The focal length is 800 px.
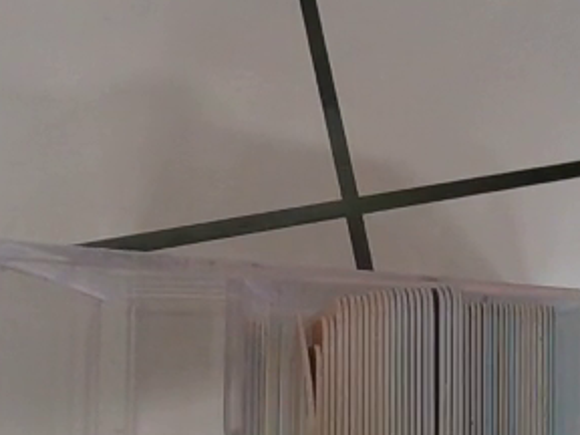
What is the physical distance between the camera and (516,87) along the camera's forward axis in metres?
0.197

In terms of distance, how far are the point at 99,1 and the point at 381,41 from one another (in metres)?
0.063

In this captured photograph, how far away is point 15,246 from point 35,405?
0.032m

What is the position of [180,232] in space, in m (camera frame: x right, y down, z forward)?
(-0.023, 0.003, 0.169)

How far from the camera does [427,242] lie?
18.3 centimetres

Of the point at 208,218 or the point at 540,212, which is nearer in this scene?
the point at 208,218

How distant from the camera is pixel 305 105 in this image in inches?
7.15

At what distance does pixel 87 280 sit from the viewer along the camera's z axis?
15.6 cm

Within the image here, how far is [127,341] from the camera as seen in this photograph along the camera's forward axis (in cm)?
15.6

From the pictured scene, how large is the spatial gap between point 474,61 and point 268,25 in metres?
0.050

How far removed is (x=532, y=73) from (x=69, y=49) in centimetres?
10.8

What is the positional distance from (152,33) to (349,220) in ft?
0.191

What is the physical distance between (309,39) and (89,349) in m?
0.084

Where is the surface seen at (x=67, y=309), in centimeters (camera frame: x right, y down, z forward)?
(-4.4, 1.8, 15.5)

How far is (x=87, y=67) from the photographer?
0.561 feet

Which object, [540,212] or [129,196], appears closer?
[129,196]

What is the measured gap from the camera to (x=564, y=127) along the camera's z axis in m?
0.198

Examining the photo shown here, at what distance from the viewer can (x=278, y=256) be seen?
0.173 meters

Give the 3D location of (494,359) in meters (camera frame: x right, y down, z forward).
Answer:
(0.024, 0.017, 0.094)

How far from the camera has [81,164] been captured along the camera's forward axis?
16.6 cm
